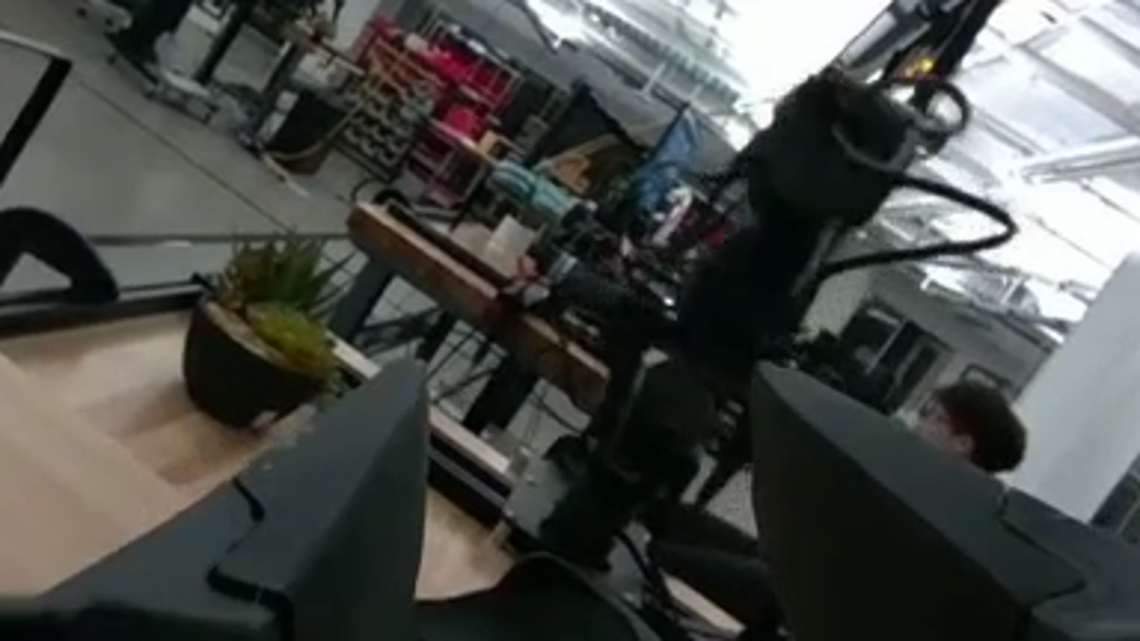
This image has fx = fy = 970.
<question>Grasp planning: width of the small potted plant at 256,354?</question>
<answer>about 0.094 metres</answer>
